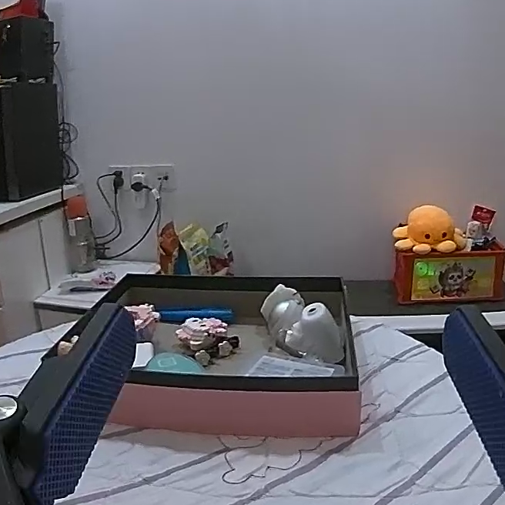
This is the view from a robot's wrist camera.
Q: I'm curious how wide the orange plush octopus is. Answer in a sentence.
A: I'd say 0.14 m.
